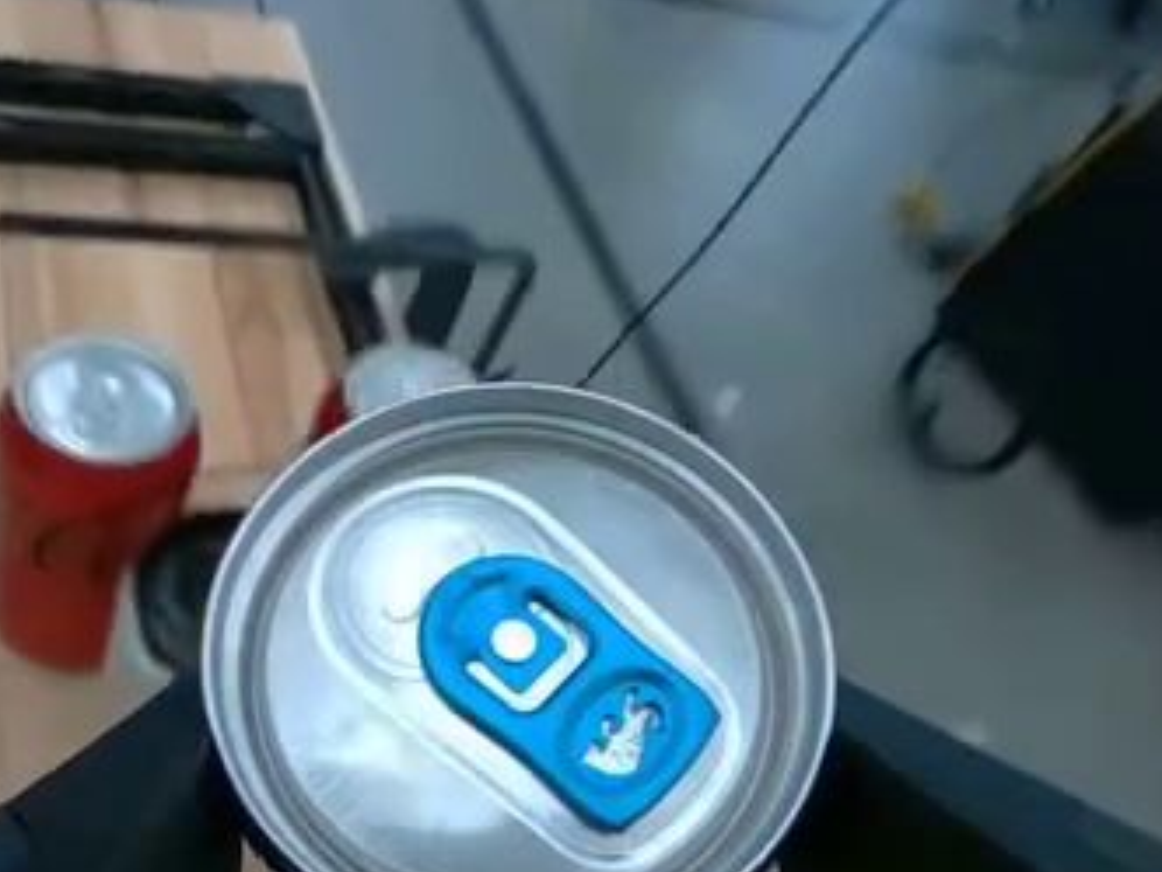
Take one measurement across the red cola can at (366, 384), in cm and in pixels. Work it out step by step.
True size ≈ 5.1 cm
Edge pixels: (319, 402), (451, 354)
Apparent size = √((451 - 319)² + (402 - 354)²) = 140 px
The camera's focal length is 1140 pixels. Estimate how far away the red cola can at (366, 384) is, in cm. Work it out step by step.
Distance = focal length · true size / apparent size = 1140 · 5.1 / 140 = 41.5 cm
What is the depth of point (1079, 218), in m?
2.15
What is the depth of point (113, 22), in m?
0.76
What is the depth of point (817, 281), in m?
2.49
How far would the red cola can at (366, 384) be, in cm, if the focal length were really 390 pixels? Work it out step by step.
Distance = focal length · true size / apparent size = 390 · 5.1 / 140 = 14.2 cm
